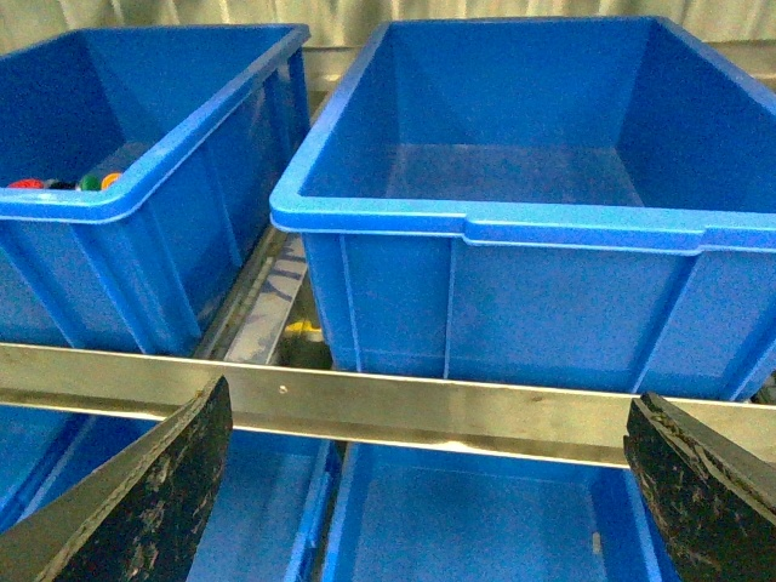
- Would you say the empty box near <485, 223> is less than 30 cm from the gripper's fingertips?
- Yes
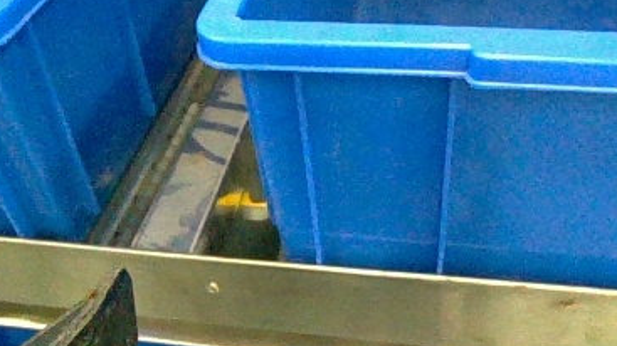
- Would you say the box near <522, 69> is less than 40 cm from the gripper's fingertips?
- Yes
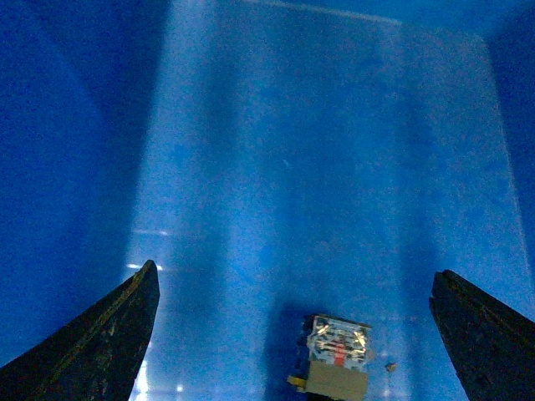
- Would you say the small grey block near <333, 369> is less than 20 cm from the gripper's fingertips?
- Yes
